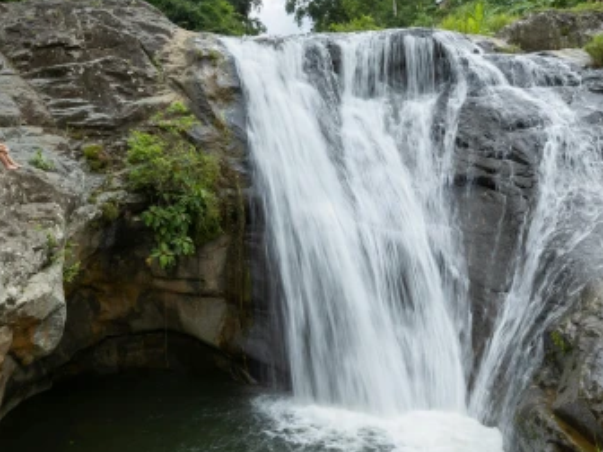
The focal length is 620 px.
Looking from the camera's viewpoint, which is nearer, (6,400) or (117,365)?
(6,400)

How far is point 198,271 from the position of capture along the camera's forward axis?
8697mm

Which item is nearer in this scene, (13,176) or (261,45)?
(13,176)

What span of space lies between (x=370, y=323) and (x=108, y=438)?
3.71 m

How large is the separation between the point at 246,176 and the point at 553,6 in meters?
11.8

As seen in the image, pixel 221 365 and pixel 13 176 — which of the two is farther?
pixel 221 365

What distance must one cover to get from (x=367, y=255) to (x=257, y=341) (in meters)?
1.98

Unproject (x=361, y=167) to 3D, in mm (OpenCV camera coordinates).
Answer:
(871, -905, 9734)

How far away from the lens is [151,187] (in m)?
8.08

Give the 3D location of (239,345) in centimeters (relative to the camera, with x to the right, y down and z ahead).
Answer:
(-93, 172, 898)

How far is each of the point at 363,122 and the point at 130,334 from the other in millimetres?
4998

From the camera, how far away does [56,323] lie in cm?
566

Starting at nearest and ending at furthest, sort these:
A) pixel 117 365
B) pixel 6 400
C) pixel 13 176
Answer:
pixel 13 176
pixel 6 400
pixel 117 365

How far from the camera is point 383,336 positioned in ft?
28.0

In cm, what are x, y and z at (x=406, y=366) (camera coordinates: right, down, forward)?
(130, 181, 828)

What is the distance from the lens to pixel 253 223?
29.6 feet

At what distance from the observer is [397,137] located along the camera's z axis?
10047mm

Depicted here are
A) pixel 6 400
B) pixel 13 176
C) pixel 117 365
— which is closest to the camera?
pixel 13 176

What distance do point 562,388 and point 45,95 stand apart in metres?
7.31

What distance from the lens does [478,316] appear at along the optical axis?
8.00 meters

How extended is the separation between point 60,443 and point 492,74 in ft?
28.4

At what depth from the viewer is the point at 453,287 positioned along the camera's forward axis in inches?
331

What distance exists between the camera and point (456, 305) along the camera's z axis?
27.2 ft
